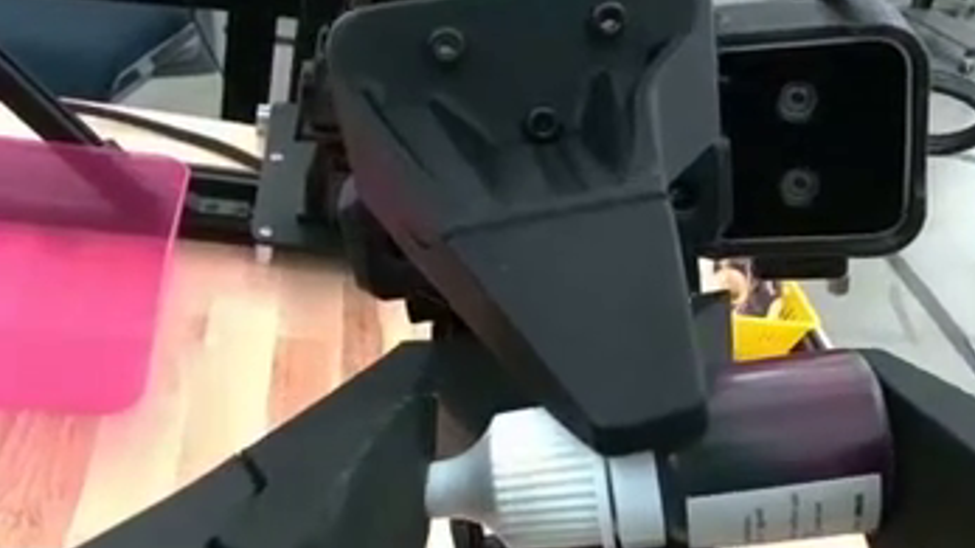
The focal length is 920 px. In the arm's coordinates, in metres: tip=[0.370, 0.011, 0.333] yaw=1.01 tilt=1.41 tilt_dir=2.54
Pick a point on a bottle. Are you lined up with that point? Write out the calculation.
Bottle: pixel (765, 456)
Where the gripper would land if lowered straight down: (648, 385)
Error right in the picture ≈ 0.008 m
Error up in the picture ≈ -0.020 m
Picture right, in the arm's axes = (cos(yaw), sin(yaw)) = (cos(1.01), sin(1.01)) = (0.532, 0.847)
Picture up, in the arm's axes = (-sin(yaw), cos(yaw)) = (-0.847, 0.532)
Move = error right * picture right + error up * picture up = 0.008 * (0.532, 0.847) + (-0.020) * (-0.847, 0.532) = (0.021, -0.004) m
New position = tip + move = (0.370, 0.011) + (0.021, -0.004) = (0.391, 0.007) m
Distance to move = sqrt(0.021^2 + (-0.004)^2) = 0.021 m
Lined up (within 0.02 m)? 0.021 >= 0.02, so no
